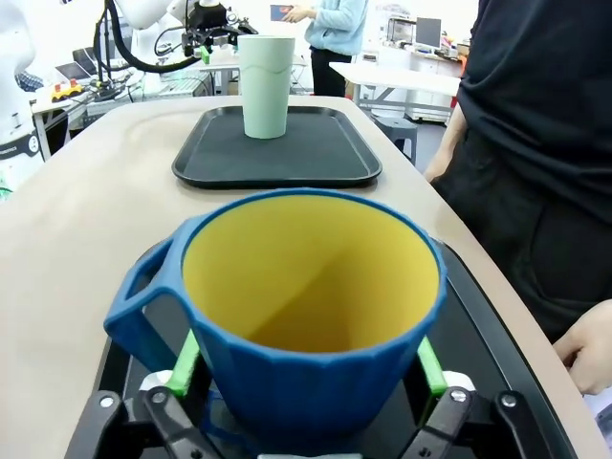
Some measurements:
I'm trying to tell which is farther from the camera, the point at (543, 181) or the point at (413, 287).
the point at (543, 181)
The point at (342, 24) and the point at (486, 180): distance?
171.9 centimetres
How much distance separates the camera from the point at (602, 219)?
24.6 centimetres
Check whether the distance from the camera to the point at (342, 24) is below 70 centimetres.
no
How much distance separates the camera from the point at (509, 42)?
28.0 centimetres
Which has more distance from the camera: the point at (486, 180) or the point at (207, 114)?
the point at (207, 114)
